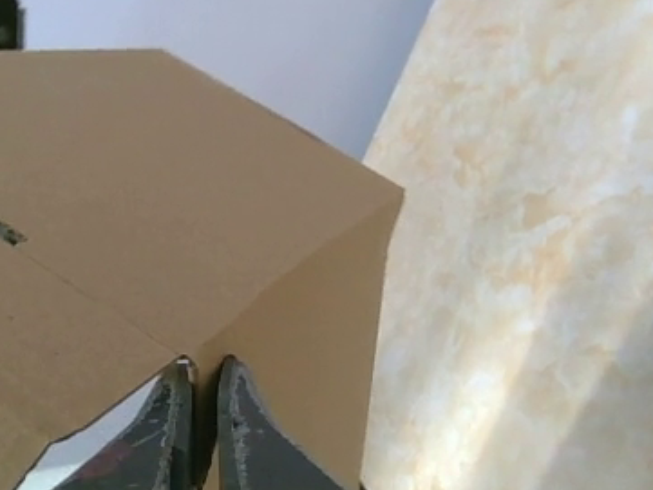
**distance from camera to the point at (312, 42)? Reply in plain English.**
In this image, the depth of the point at (312, 42) is roughly 31.5 in.

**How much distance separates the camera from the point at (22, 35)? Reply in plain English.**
The distance from the camera to the point at (22, 35) comes out to 14.6 in.

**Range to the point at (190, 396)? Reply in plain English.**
The point at (190, 396) appears at a camera distance of 4.7 in.

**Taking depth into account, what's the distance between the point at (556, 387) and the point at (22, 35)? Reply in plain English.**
A straight line from the point at (556, 387) to the point at (22, 35) would be 14.0 in long.

